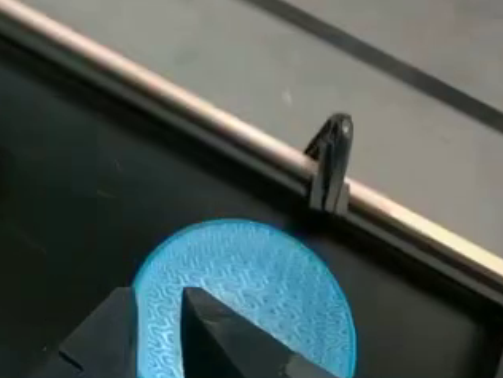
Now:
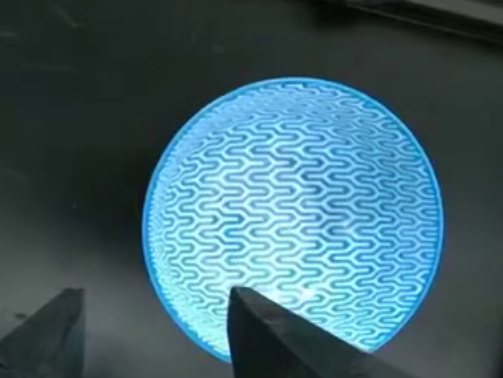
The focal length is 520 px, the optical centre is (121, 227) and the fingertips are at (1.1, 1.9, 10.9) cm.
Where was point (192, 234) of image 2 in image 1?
[162, 334]
